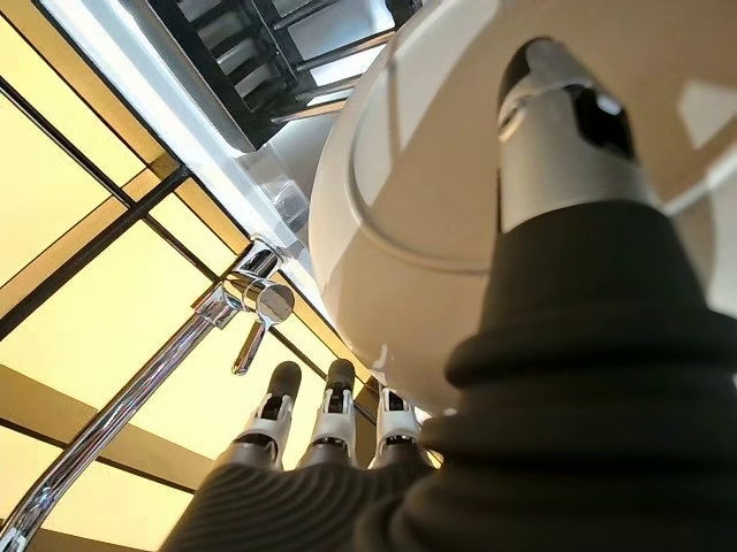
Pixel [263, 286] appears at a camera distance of 0.381 m.
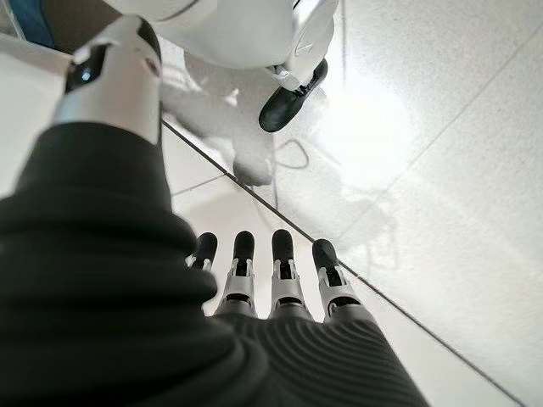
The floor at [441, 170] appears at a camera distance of 0.568 m.
